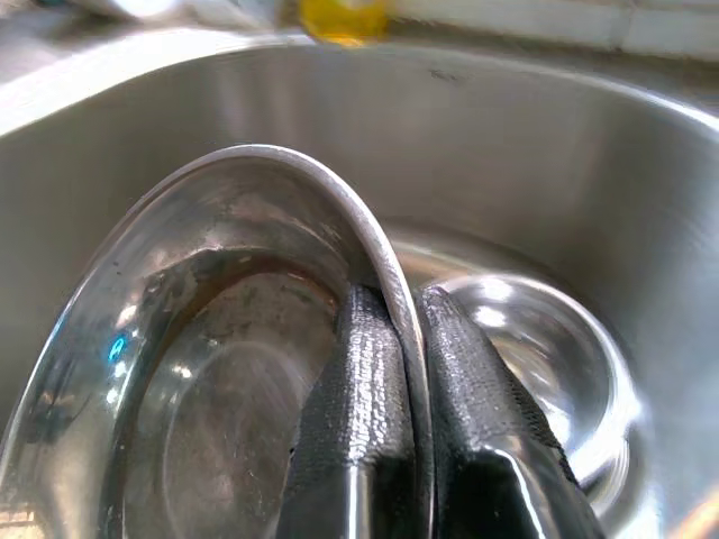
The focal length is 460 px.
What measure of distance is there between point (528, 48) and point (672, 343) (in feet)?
0.80

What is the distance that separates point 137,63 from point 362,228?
32.6 cm

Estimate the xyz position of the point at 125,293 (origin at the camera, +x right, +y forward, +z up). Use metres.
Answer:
(-0.090, 0.176, -0.011)

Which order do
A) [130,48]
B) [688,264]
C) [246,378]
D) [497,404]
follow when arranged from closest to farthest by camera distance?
[497,404] < [246,378] < [688,264] < [130,48]

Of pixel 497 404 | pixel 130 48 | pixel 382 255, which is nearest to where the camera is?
pixel 497 404

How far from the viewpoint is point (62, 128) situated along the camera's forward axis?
28.9 cm

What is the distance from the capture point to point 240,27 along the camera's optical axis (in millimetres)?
389

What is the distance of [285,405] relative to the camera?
0.14 m

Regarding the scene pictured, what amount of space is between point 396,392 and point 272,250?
0.10m

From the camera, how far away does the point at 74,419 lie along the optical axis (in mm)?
168

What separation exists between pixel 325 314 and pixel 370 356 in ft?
0.25

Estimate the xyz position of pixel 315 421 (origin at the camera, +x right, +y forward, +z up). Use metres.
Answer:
(-0.006, 0.062, -0.021)

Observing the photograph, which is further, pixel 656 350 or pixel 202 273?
pixel 656 350

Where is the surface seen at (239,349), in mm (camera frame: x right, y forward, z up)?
(-43, 164, -31)

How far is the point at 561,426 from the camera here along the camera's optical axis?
30.7 centimetres

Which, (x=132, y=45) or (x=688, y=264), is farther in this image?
(x=132, y=45)

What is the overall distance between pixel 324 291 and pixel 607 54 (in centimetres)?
34.0

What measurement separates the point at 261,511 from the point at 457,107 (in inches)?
12.97

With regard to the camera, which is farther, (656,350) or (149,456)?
(656,350)

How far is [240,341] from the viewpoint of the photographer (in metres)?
0.17

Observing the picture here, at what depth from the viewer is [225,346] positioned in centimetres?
16.9

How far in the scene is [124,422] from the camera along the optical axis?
0.17m

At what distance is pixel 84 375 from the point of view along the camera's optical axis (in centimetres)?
17.3
